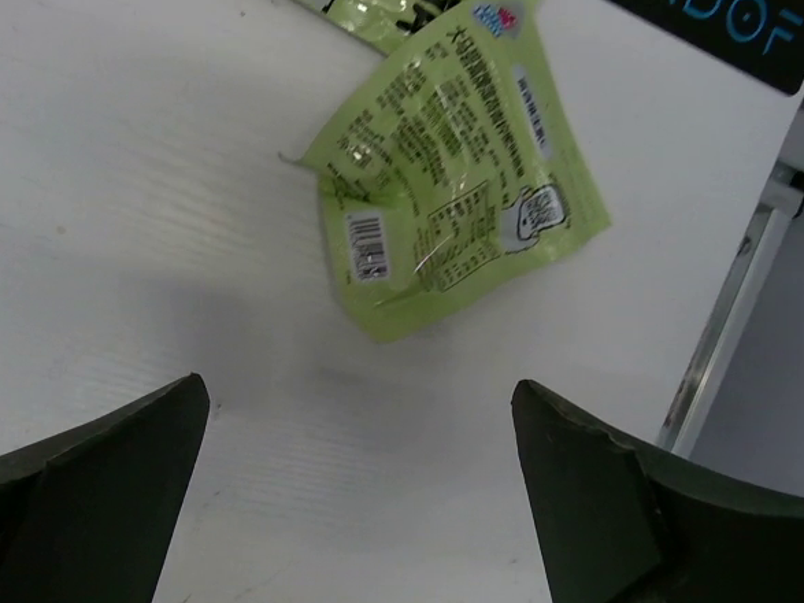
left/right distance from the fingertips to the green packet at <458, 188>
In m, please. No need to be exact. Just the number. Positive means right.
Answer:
0.03
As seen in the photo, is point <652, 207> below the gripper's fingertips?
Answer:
no
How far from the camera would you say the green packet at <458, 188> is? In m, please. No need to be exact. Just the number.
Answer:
0.17
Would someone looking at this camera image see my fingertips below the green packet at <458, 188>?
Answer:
yes
